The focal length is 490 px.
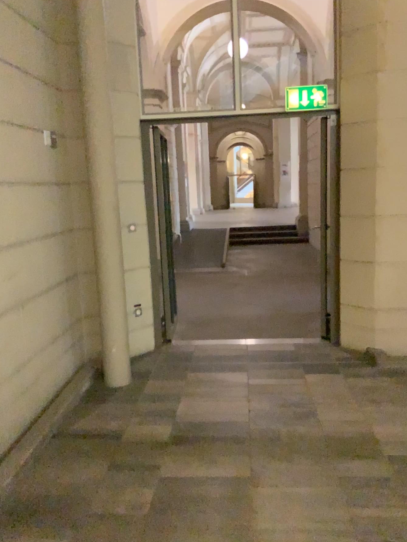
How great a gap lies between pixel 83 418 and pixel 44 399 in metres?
0.36

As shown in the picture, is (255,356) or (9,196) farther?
(255,356)

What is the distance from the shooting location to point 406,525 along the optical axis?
2.21 meters

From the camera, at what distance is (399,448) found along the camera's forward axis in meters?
2.83

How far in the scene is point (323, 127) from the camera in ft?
14.7

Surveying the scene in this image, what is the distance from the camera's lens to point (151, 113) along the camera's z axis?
15.0ft

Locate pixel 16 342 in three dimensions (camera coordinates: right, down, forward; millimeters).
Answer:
(-1192, 458, 3156)

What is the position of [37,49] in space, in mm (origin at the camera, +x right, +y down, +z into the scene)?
(-1213, -1618, 3554)

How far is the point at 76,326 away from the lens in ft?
13.6

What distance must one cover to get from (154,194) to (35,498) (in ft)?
9.47

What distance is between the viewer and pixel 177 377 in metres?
4.03

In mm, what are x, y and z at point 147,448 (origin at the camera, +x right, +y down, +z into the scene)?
(-335, 1060, 2968)

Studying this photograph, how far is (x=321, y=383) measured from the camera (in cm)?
375

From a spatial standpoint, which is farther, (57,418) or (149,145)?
(149,145)

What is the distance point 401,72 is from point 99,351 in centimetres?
351

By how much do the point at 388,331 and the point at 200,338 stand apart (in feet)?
5.85

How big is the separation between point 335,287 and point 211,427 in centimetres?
197

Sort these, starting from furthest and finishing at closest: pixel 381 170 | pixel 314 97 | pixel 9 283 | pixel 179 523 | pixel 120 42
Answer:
pixel 314 97
pixel 381 170
pixel 120 42
pixel 9 283
pixel 179 523

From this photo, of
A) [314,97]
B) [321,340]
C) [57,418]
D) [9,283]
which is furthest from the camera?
[321,340]

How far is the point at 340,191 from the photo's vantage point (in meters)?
4.32

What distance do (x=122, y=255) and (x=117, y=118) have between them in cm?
106

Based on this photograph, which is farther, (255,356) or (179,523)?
(255,356)

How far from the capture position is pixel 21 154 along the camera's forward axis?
10.7ft
